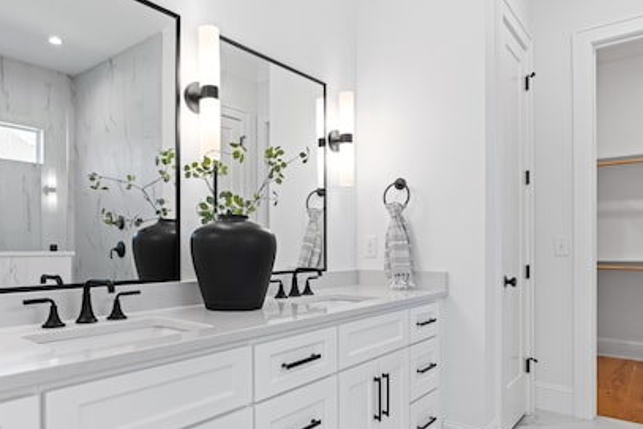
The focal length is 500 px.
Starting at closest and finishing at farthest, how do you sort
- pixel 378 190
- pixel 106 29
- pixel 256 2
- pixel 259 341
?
pixel 259 341 < pixel 106 29 < pixel 256 2 < pixel 378 190

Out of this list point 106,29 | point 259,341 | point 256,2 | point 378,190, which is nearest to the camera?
point 259,341

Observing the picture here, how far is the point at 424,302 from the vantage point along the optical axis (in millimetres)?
2304

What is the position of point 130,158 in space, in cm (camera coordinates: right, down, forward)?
(-67, -19, 169)

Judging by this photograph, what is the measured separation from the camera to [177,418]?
1.10 metres

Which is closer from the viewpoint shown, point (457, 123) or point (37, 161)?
point (37, 161)

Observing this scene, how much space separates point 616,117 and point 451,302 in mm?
3232

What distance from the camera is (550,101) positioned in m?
3.33

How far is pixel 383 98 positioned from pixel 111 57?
5.09 feet

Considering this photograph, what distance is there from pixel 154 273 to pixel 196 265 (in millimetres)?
167

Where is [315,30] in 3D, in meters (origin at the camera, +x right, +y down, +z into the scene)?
(-0.04, -0.93, 2.63)

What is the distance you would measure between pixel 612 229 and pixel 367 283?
3.06 meters

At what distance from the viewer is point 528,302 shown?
3181 millimetres

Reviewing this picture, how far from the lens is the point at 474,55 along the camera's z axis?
2540 millimetres

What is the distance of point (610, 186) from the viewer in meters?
4.81

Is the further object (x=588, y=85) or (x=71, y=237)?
(x=588, y=85)

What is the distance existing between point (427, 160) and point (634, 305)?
3213mm

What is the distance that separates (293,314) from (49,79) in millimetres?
1062

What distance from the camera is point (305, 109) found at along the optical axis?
2.55 m

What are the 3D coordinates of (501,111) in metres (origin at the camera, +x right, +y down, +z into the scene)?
(0.93, -0.53, 2.76)

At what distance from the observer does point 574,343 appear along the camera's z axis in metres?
3.13

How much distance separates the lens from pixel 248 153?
218 cm
